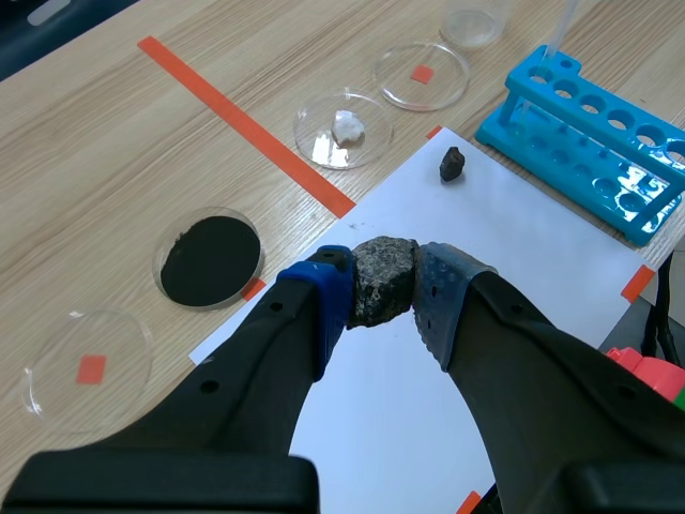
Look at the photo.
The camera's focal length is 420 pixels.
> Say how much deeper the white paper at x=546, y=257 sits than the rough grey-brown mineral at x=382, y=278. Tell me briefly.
18.9 centimetres farther.
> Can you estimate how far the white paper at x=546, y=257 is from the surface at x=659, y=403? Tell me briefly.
roughly 27.4 centimetres
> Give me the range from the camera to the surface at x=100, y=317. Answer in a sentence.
I'd estimate 32.0 centimetres.
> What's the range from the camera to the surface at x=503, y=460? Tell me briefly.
Somewhere near 10.0 centimetres.
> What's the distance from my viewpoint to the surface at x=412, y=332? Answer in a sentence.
That's 30.4 centimetres.
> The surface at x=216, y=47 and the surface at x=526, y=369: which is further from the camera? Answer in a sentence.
The surface at x=216, y=47, it's more distant.
